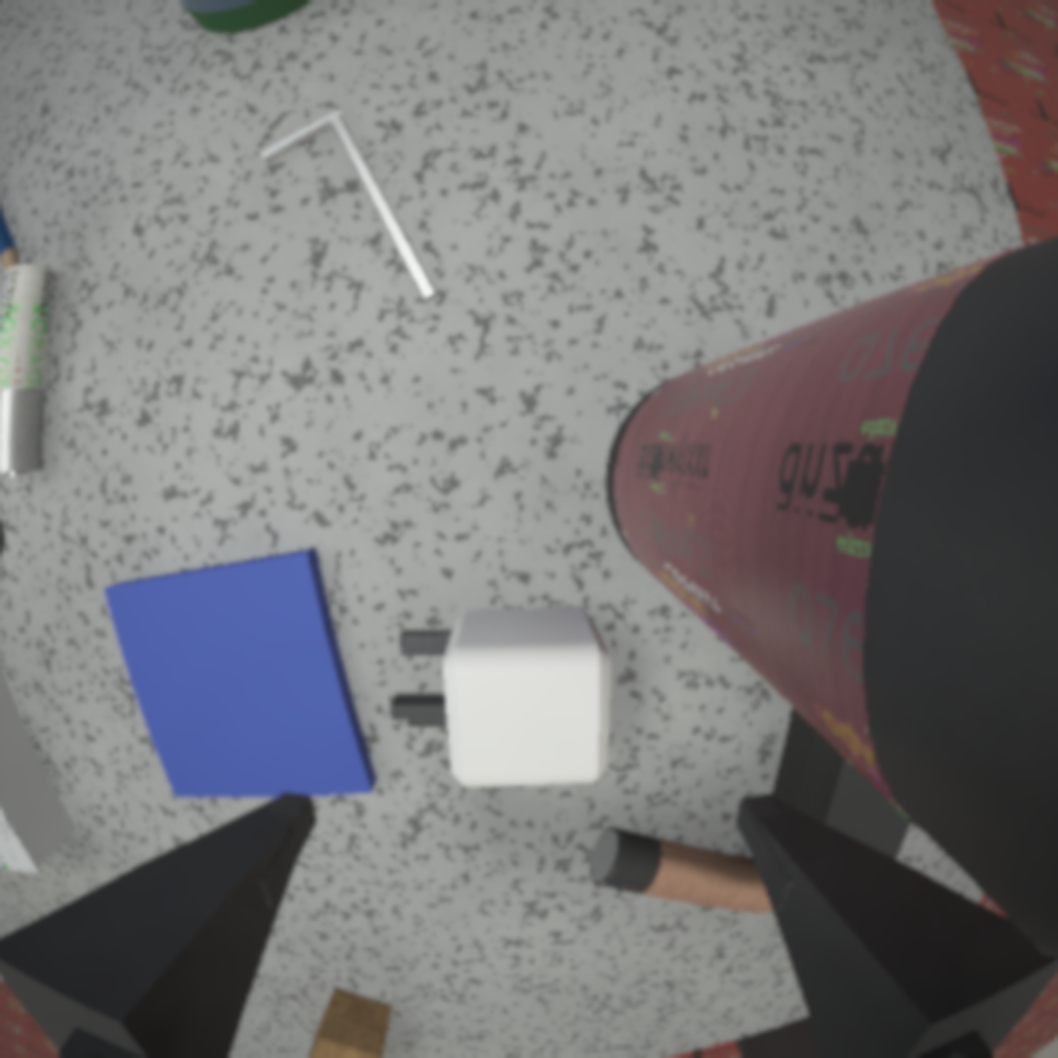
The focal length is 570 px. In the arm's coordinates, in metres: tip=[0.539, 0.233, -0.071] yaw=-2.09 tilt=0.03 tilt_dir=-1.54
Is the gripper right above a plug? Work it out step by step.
Plug: at (516, 695)
Where the gripper would land: (523, 759)
Error right in the image ≈ -0.002 m
Error up in the image ≈ 0.017 m
Image right, in the arm's axes = (cos(yaw), sin(yaw)) = (cos(-2.09), sin(-2.09)) = (-0.496, -0.868)
Image up, in the arm's axes = (-sin(yaw), cos(yaw)) = (0.868, -0.496)
Move = error right × image right + error up × image up = -0.002 × (-0.496, -0.868) + 0.017 × (0.868, -0.496) = (0.016, -0.007) m
Goal = tip + move = (0.539, 0.233) + (0.016, -0.007) = (0.555, 0.226) m
Distance to move = √(0.016² + (-0.007)²) = 0.017 m
Lined up (within 0.02 m)? 0.017 < 0.02, so yes
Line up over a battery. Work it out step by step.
Battery: at (676, 872)
Where the gripper would land: (523, 759)
Error right in the image ≈ 0.049 m
Error up in the image ≈ -0.060 m
Image right, in the arm's axes = (cos(yaw), sin(yaw)) = (cos(-2.09), sin(-2.09)) = (-0.496, -0.868)
Image up, in the arm's axes = (-sin(yaw), cos(yaw)) = (0.868, -0.496)
Move = error right × image right + error up × image up = 0.049 × (-0.496, -0.868) + (-0.060) × (0.868, -0.496) = (-0.076, -0.013) m
Goal = tip + move = (0.539, 0.233) + (-0.076, -0.013) = (0.463, 0.220) m
Distance to move = √((-0.076)² + (-0.013)²) = 0.077 m
Lined up already (within 0.02 m)? 0.077 ≥ 0.02, so no
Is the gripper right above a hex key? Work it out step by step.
Hex key: at (370, 188)
Where the gripper would land: (523, 759)
Error right in the image ≈ -0.045 m
Error up in the image ≈ 0.148 m
Image right, in the arm's axes = (cos(yaw), sin(yaw)) = (cos(-2.09), sin(-2.09)) = (-0.496, -0.868)
Image up, in the arm's axes = (-sin(yaw), cos(yaw)) = (0.868, -0.496)
Move = error right × image right + error up × image up = -0.045 × (-0.496, -0.868) + 0.148 × (0.868, -0.496) = (0.151, -0.034) m
Goal = tip + move = (0.539, 0.233) + (0.151, -0.034) = (0.690, 0.199) m
Distance to move = √(0.151² + (-0.034)²) = 0.155 m
Lined up (within 0.02 m)? 0.155 ≥ 0.02, so no
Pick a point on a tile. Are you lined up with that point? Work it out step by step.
Tile: at (243, 679)
Where the gripper would land: (523, 759)
Error right in the image ≈ -0.084 m
Error up in the image ≈ 0.004 m
Image right, in the arm's axes = (cos(yaw), sin(yaw)) = (cos(-2.09), sin(-2.09)) = (-0.496, -0.868)
Image up, in the arm's axes = (-sin(yaw), cos(yaw)) = (0.868, -0.496)
Move = error right × image right + error up × image up = -0.084 × (-0.496, -0.868) + 0.004 × (0.868, -0.496) = (0.045, 0.071) m
Goal = tip + move = (0.539, 0.233) + (0.045, 0.071) = (0.584, 0.304) m
Distance to move = √(0.045² + 0.071²) = 0.084 m
Lined up (within 0.02 m)? 0.084 ≥ 0.02, so no
